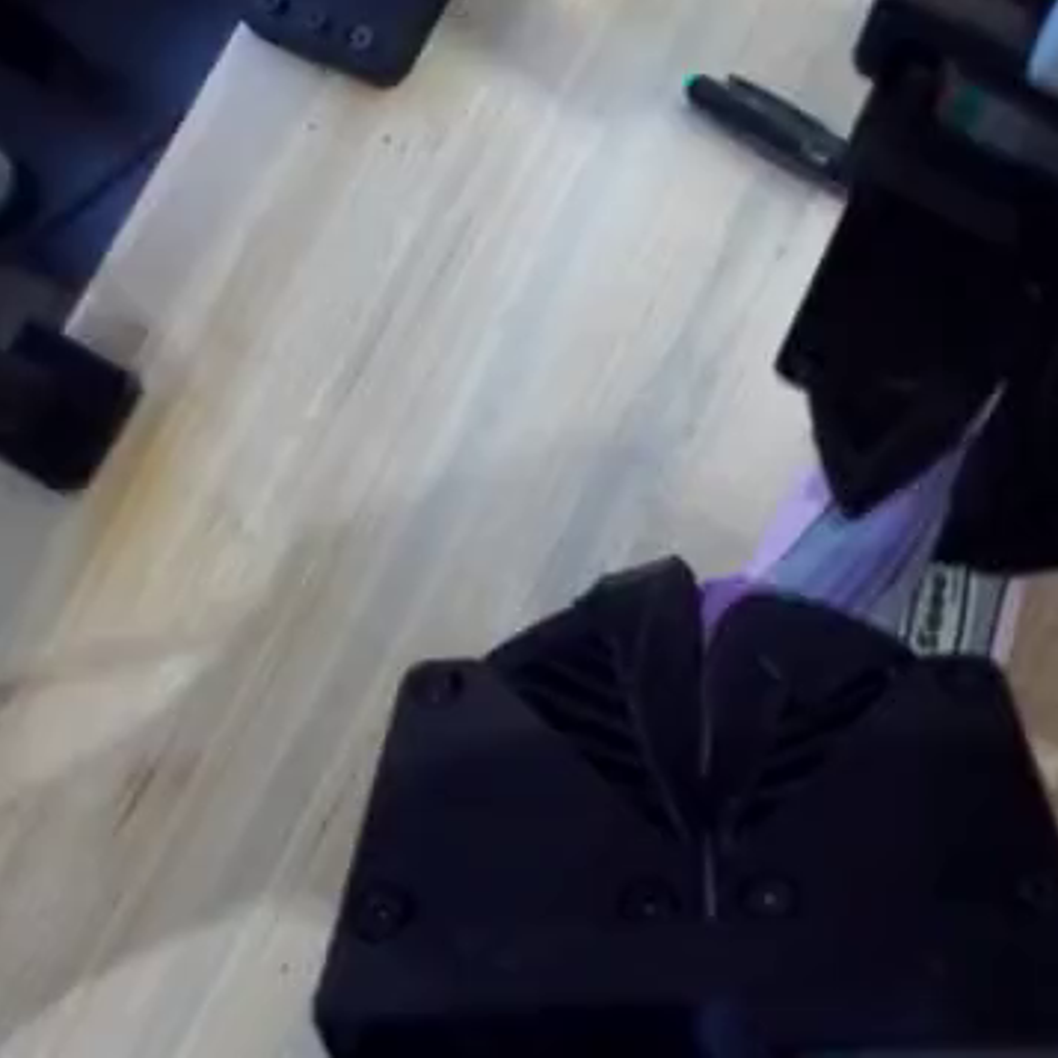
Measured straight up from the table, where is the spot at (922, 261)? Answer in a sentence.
Its height is 14.4 centimeters.
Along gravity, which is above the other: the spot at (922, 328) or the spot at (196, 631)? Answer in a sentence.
It's the spot at (922, 328).
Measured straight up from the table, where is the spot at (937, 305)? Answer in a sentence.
It's 13.7 centimeters up.
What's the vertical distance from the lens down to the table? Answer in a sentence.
The camera is at 32.7 centimeters.
